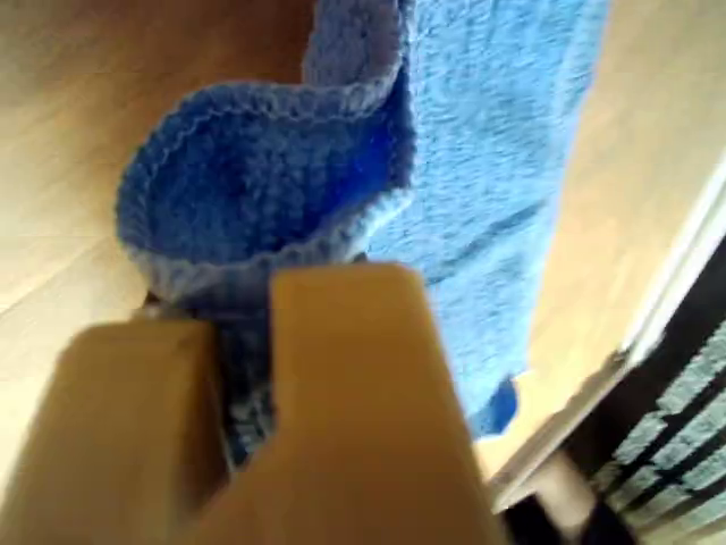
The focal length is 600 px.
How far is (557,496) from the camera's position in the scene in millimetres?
1018

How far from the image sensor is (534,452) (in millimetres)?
636

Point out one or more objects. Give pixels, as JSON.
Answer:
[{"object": "cloth", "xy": [498, 170]}]

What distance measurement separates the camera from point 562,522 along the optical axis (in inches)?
40.57

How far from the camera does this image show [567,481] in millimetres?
1022
